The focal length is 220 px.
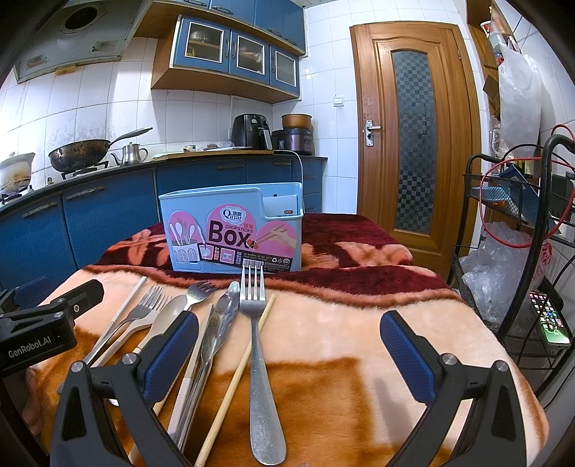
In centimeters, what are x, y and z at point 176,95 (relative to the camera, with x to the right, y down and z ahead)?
(-71.0, -98.5, 101.6)

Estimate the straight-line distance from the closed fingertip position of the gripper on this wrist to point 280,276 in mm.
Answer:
139

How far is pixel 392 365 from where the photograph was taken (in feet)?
0.43

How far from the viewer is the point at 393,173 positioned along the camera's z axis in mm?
1246

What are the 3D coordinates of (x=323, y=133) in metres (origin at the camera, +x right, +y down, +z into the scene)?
(0.274, -0.886, 1.510)

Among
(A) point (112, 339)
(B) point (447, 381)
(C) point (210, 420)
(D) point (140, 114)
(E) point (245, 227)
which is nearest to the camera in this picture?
(B) point (447, 381)

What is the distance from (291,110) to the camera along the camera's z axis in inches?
62.46

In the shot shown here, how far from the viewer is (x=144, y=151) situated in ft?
3.12

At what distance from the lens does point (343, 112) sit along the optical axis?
135.1 centimetres

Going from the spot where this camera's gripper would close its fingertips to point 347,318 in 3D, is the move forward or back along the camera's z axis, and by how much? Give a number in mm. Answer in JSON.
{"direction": "forward", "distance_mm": 58}

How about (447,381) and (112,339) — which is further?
(112,339)

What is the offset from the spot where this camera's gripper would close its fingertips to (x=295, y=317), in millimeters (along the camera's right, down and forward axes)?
(6, 25, 64)

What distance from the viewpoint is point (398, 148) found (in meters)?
1.17

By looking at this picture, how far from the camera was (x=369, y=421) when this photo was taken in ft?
0.30

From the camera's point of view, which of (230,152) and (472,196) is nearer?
(472,196)

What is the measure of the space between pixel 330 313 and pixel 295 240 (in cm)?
10.7

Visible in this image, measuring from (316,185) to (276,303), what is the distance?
1.49 metres

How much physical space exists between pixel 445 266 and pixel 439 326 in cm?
140.8

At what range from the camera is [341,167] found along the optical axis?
1522mm

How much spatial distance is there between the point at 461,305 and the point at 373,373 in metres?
0.14

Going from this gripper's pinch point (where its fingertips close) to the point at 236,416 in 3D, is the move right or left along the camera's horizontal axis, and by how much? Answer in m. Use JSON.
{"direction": "left", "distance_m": 0.032}

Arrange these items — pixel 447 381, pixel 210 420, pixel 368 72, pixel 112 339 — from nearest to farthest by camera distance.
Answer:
pixel 447 381 → pixel 210 420 → pixel 112 339 → pixel 368 72

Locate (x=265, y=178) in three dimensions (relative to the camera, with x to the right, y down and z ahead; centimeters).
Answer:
(-12.7, -38.7, 115.6)

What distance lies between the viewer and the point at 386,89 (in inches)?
41.09

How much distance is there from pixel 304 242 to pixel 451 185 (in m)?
1.27

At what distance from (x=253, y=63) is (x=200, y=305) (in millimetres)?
1534
